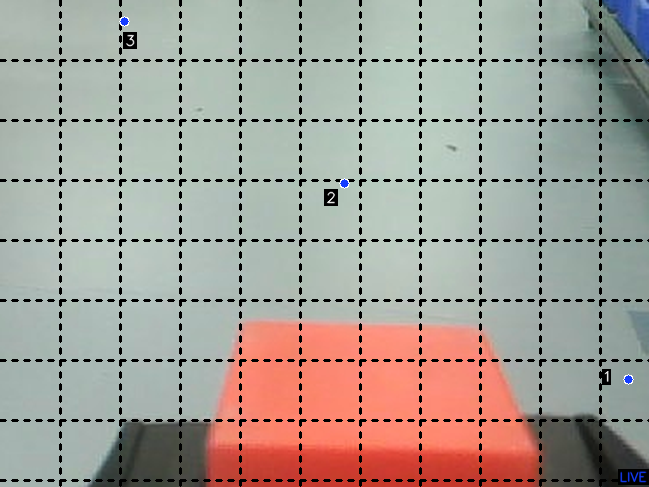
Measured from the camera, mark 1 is five feet away.
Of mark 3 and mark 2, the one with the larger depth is mark 3.
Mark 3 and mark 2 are four feet apart.
